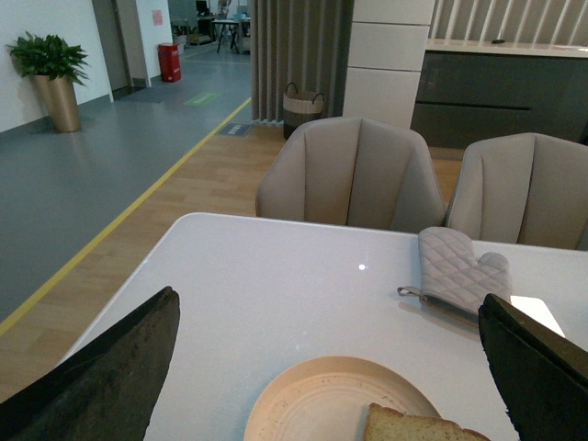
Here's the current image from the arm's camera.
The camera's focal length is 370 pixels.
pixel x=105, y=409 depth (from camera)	2.7 inches
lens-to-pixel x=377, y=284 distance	26.0 inches
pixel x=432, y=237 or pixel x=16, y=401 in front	pixel x=16, y=401
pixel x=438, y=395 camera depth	18.3 inches
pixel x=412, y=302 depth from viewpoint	24.3 inches
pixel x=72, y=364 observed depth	2.7 inches
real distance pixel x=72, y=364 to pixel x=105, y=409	0.4 inches
